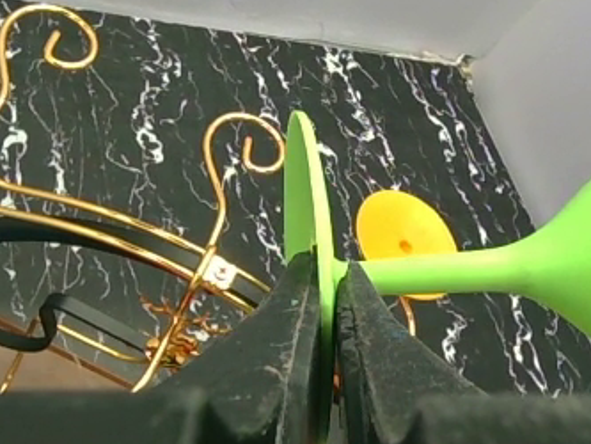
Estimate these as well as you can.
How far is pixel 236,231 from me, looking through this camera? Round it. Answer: 71 centimeters.
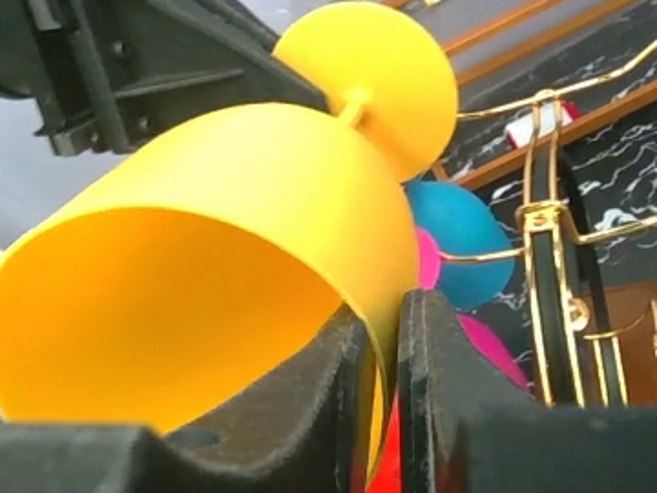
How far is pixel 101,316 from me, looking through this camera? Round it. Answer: 18 centimeters.
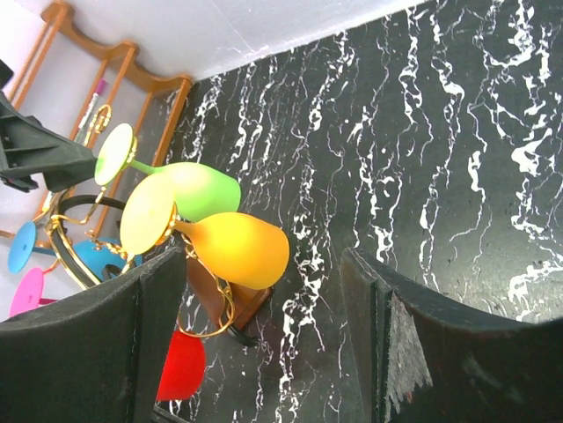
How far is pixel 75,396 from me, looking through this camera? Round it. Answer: 7 centimeters.
